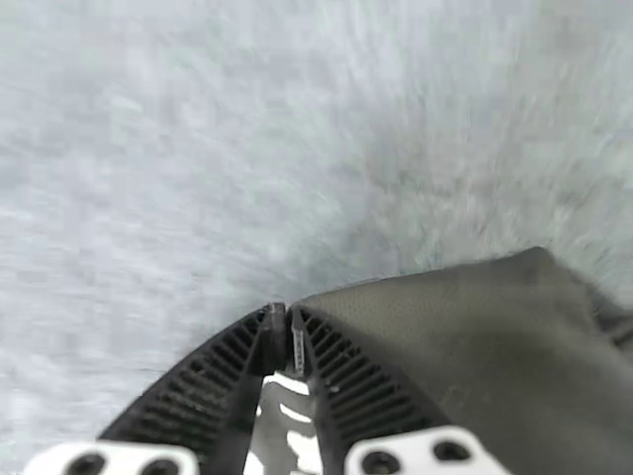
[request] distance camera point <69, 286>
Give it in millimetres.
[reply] 190 millimetres
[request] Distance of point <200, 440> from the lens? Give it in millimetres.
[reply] 80 millimetres
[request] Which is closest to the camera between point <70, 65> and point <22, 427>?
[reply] point <70, 65>
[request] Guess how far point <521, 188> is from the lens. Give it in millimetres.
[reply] 185 millimetres
